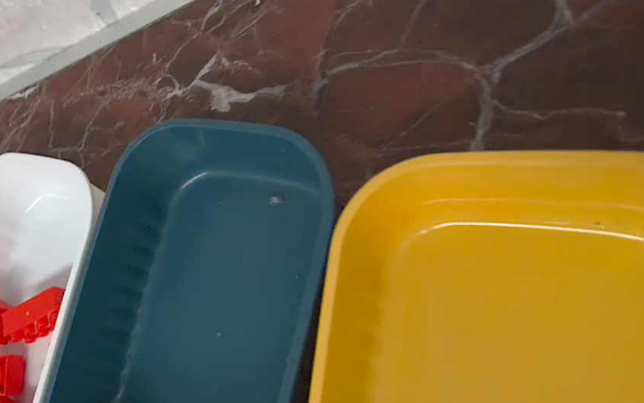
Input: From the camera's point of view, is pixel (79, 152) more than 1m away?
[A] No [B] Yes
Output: A
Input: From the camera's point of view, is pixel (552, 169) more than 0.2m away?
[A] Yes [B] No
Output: A
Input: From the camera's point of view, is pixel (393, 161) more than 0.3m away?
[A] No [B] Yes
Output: B
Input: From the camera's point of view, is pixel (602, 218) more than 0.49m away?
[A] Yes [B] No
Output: B
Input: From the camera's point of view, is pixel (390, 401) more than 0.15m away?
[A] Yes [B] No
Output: A
